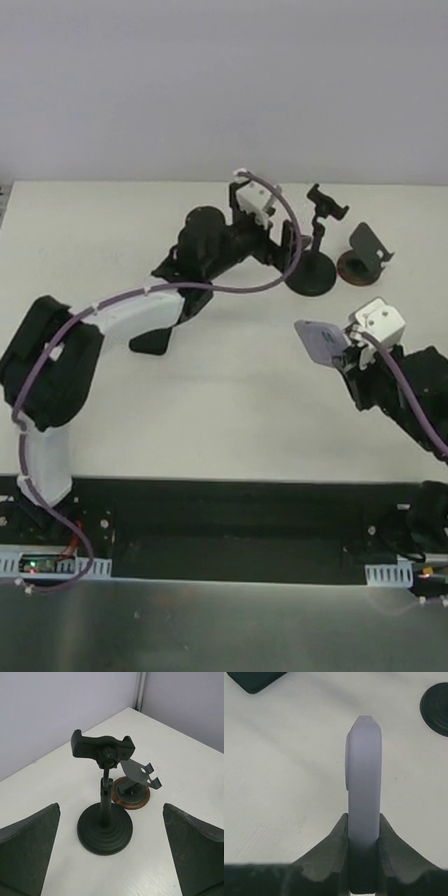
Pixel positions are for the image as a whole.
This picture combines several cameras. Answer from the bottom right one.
Q: Tell which is farther away: the spot at pixel 326,678 or the spot at pixel 374,749.
A: the spot at pixel 326,678
Q: Estimate the camera's range to the pale lavender slab phone seen at 363,766. [metres]
A: approx. 0.099 metres
Q: The spot at pixel 271,751 is less than 0.3 metres from camera, true? Reply YES or NO.
A: NO
